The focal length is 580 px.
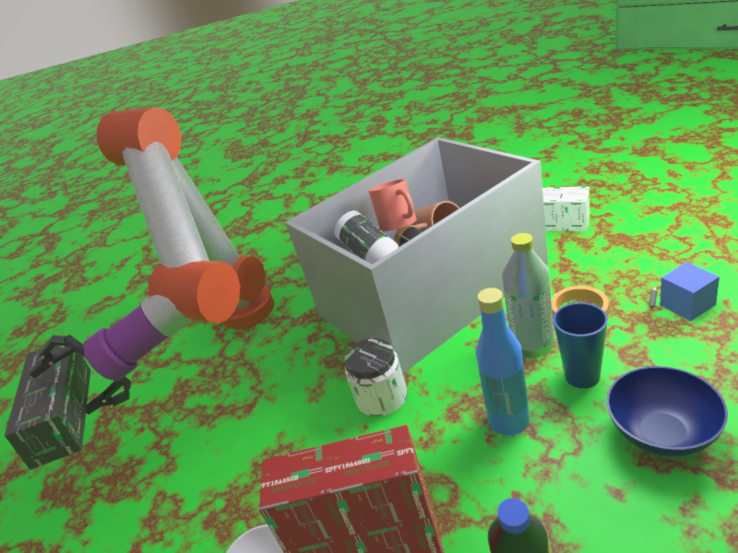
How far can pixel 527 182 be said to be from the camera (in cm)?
99.7

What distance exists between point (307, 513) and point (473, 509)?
265 mm

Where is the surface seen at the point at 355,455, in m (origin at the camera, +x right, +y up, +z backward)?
(-0.014, -0.183, -0.589)

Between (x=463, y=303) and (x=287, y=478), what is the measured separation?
0.511 metres

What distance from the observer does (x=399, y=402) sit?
35.47 inches

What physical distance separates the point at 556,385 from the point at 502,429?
0.399 feet

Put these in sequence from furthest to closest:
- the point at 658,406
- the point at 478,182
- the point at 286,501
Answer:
the point at 478,182
the point at 658,406
the point at 286,501

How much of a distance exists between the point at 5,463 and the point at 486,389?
33.79 inches

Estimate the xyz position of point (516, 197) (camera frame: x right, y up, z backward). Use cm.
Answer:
(25.3, 13.5, -99.3)

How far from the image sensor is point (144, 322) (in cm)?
83.1

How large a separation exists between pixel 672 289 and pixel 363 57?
7.136ft

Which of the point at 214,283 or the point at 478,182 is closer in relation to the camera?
the point at 214,283

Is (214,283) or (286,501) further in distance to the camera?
(214,283)

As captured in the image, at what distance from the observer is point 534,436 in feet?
2.658

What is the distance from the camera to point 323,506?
1.873ft

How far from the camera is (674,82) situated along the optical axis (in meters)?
1.672

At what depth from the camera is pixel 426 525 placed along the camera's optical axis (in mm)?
606

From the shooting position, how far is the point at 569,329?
0.861 m

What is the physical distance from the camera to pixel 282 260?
1.374m

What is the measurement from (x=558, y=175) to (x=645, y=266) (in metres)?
0.414

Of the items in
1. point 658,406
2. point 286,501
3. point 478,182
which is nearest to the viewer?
point 286,501

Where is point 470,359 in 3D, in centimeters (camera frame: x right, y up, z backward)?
(16.9, -13.9, -96.0)

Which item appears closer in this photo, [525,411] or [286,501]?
[286,501]
